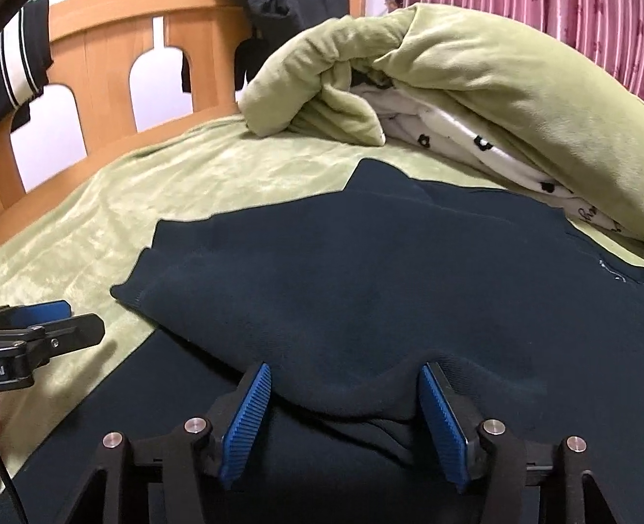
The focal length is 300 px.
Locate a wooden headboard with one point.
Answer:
(104, 49)

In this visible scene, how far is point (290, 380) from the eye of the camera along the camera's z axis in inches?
4.63

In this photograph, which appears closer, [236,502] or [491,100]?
[236,502]

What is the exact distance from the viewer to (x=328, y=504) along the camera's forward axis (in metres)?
0.089

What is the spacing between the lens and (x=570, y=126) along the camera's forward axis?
9.05 inches

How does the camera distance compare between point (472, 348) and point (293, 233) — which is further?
point (293, 233)

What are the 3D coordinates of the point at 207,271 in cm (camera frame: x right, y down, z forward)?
(-7.0, 0.5, 17.3)

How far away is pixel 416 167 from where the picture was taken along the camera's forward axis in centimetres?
37.7

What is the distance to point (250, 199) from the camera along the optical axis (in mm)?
302

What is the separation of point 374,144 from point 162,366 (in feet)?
1.407

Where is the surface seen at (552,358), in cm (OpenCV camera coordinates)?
(13.5, 5.4, 13.1)

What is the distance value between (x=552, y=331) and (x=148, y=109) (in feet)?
2.307

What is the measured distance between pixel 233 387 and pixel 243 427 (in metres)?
0.058

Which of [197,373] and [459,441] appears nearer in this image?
[459,441]

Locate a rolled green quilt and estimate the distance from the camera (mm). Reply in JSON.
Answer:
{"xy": [508, 83], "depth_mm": 260}

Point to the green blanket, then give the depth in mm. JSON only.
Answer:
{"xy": [97, 213], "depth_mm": 317}

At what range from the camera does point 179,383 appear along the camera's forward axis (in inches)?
5.23

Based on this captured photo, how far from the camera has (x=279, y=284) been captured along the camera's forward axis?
0.159m

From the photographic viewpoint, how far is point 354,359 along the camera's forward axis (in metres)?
0.125

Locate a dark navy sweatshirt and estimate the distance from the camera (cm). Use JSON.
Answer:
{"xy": [386, 276], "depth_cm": 16.2}

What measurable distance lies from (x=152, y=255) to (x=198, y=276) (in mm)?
74
